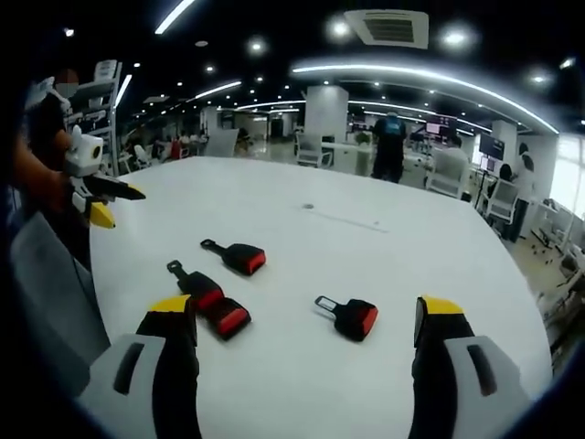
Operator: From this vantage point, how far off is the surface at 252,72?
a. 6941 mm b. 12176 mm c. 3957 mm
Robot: c. 3957 mm
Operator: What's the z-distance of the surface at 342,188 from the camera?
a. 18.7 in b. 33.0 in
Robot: b. 33.0 in
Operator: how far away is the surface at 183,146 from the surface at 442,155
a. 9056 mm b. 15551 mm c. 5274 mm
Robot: c. 5274 mm
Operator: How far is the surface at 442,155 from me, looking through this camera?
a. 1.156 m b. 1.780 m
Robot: b. 1.780 m
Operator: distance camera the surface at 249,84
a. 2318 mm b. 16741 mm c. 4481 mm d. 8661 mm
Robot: c. 4481 mm
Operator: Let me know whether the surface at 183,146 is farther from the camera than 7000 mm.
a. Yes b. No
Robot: b. No
